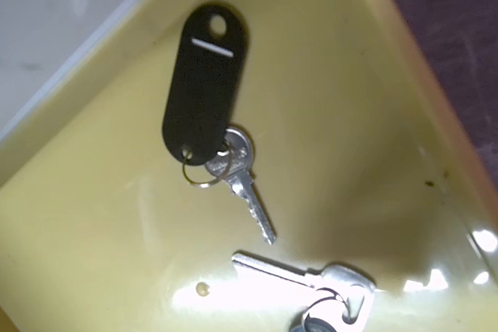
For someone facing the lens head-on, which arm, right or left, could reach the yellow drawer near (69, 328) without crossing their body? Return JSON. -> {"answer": "right"}
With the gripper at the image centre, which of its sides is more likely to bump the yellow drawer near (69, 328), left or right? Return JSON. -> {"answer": "left"}
